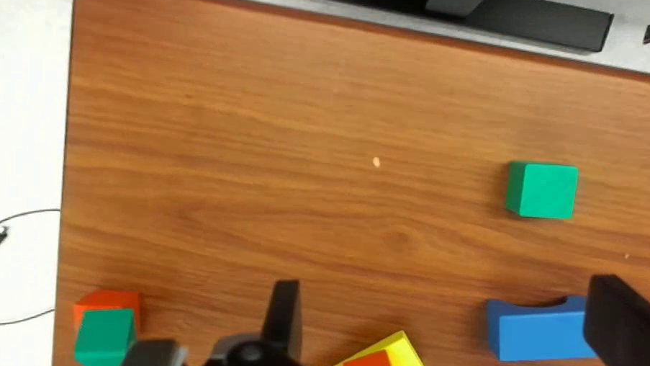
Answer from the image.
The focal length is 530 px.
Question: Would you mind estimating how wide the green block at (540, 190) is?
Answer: 39 millimeters

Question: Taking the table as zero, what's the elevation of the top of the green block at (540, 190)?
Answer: 30 millimeters

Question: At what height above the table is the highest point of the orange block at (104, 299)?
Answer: 31 millimeters

